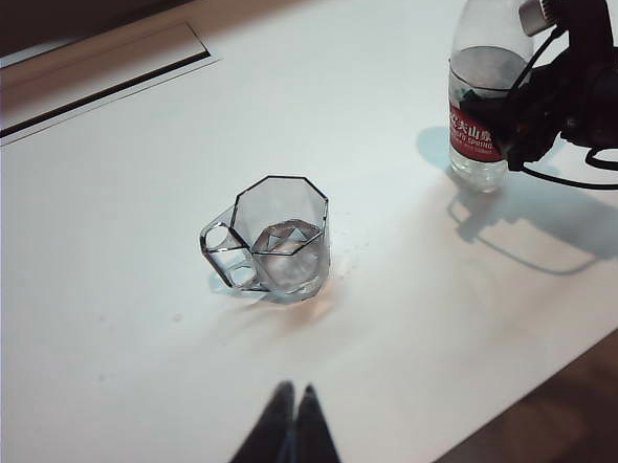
Is the x-value of the bottle at 492,49 larger than that of the mug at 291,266 in the image? -> yes
In a left-right flipped copy of this picture, which side would the mug be on relative to the bottle at 492,49, left or right? -> right
